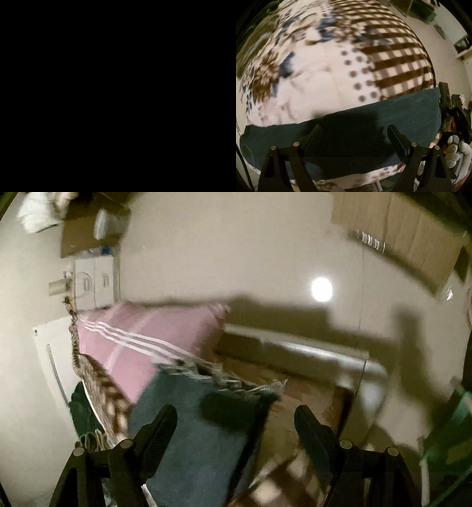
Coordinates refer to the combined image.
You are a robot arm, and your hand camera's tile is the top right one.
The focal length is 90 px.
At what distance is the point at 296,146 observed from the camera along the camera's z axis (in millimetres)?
61

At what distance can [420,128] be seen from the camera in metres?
0.120

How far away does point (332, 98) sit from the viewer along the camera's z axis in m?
0.128

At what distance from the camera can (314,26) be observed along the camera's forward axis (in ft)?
0.452

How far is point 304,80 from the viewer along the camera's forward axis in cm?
13.0

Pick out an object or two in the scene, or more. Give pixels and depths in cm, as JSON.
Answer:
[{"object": "patterned blanket", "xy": [327, 77], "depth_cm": 13.0}]

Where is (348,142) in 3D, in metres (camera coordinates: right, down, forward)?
(-0.009, 0.061, 0.119)

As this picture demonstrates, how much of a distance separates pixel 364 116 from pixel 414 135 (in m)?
0.093

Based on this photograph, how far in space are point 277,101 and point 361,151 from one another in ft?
0.580

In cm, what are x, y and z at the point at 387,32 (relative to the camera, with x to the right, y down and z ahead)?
(6.6, -13.4, 13.5)

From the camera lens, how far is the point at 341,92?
0.129m

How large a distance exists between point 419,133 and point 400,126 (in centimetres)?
4.5

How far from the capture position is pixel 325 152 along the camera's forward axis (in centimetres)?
11.6

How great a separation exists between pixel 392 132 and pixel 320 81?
122 millimetres

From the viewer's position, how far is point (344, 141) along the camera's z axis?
119 mm
